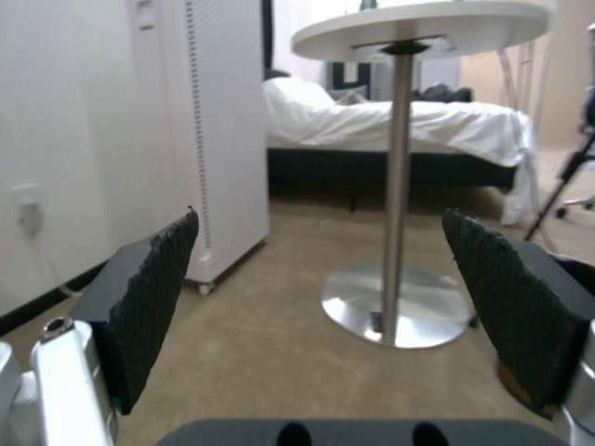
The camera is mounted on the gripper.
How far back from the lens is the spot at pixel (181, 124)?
about 1.086 m
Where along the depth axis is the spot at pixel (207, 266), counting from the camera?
about 1.199 m
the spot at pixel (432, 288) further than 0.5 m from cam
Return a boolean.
true
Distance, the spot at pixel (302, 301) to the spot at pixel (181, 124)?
about 0.675 m
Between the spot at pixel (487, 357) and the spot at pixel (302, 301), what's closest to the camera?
the spot at pixel (487, 357)
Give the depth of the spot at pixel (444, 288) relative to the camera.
about 1.210 m
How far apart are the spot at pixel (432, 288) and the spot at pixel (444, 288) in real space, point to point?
about 0.045 m
